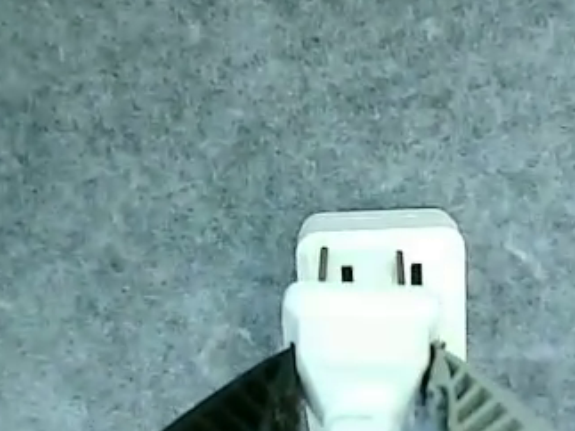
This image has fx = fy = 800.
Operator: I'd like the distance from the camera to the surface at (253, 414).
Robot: From where the picture was taken, the surface at (253, 414) is about 11.2cm away.
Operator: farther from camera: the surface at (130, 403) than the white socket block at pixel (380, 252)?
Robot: yes
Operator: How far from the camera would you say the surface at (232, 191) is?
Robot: The range from the camera to the surface at (232, 191) is 15.9cm.
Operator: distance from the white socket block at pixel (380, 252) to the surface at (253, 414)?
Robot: The estimated distance from the surface at (253, 414) to the white socket block at pixel (380, 252) is 4.1cm.
